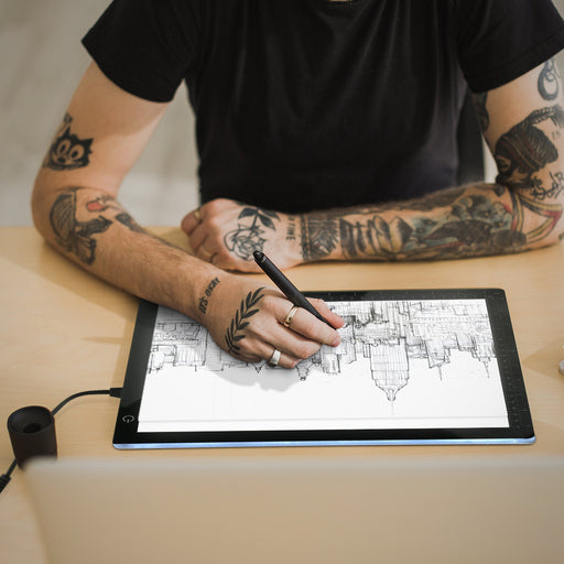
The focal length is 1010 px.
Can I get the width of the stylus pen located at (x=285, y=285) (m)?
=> It measures about 0.012 m.
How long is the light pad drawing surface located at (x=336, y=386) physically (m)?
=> I'd put the light pad drawing surface located at (x=336, y=386) at 0.387 m.
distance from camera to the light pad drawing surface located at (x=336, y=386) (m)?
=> About 0.985 m.
